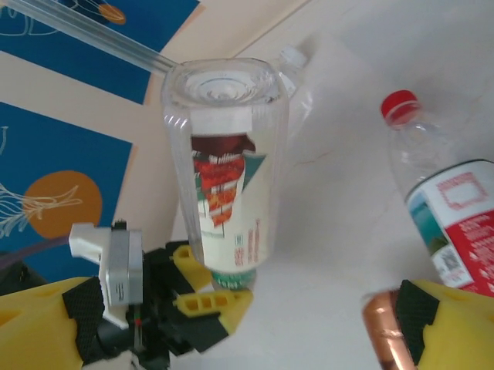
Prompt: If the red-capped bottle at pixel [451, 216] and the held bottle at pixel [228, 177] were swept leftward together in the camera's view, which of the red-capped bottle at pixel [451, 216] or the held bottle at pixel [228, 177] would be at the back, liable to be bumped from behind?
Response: The red-capped bottle.

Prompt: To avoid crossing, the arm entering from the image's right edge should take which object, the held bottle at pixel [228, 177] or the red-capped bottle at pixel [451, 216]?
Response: The red-capped bottle.

